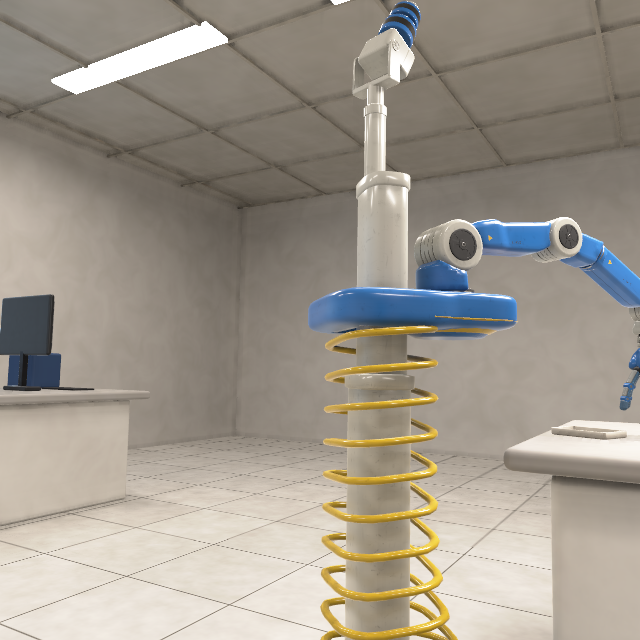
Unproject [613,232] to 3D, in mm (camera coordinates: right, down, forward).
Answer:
(3109, -927, 6242)

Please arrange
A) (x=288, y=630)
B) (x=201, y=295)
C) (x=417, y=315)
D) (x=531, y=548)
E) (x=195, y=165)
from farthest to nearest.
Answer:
1. (x=201, y=295)
2. (x=195, y=165)
3. (x=531, y=548)
4. (x=288, y=630)
5. (x=417, y=315)

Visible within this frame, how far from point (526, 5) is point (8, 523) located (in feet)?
15.146

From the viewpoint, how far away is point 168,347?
746.9 cm

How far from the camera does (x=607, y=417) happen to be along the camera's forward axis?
612.3 cm

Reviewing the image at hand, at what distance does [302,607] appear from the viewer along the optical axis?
2.367 metres

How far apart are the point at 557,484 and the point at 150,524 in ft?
9.587

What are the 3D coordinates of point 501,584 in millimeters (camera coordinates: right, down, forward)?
(822, 1198, 2669)

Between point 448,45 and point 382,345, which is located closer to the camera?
point 382,345

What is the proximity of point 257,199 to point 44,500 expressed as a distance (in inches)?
219.24

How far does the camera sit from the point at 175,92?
17.084ft

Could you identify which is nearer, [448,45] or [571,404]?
[448,45]

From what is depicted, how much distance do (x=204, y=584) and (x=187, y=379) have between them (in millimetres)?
5305

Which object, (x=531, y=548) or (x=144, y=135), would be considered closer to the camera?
(x=531, y=548)

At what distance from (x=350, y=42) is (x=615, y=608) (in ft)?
13.602

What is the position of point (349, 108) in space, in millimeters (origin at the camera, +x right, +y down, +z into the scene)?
(273, -1960, 5459)

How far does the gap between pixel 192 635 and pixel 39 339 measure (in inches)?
99.50

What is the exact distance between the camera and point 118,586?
2558 millimetres

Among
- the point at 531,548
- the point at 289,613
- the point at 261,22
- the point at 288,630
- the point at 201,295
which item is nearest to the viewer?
the point at 288,630

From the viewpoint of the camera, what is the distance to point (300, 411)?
26.350 ft

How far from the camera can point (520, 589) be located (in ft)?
8.566

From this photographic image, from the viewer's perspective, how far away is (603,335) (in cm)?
620.7

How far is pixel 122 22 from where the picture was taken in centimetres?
416.8
